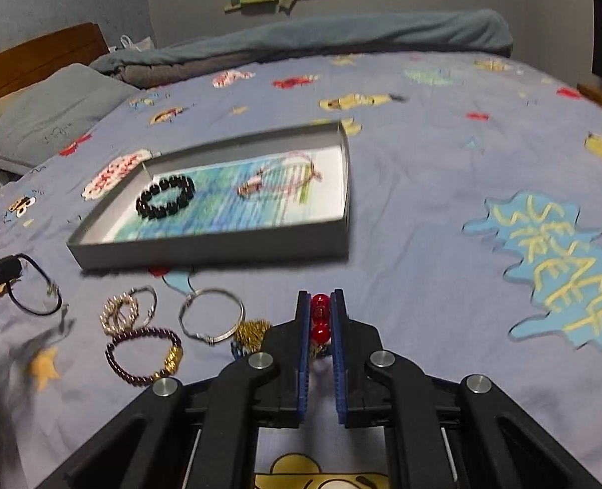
Q1. Find which of pixel (x=559, y=309) and pixel (x=251, y=54) lies farther from the camera.
A1. Pixel (x=251, y=54)

Q2. Tell me the distance from the camera to pixel (x=132, y=158). Use cm.
A2. About 48.8cm

Q3. Calculate the distance from pixel (x=185, y=8) to pixel (x=245, y=288). Use cm.
A3. About 252.0cm

Q4. Tell me which of pixel (x=364, y=401) and pixel (x=185, y=8) sits nearer to the lens.
A4. Pixel (x=364, y=401)

Q5. Tell me the distance from the viewpoint to pixel (x=245, y=288). Use cm.
A5. About 21.8cm

Q6. So how far away from us is pixel (x=171, y=317) in this picture, in cm?
A6. About 20.8cm

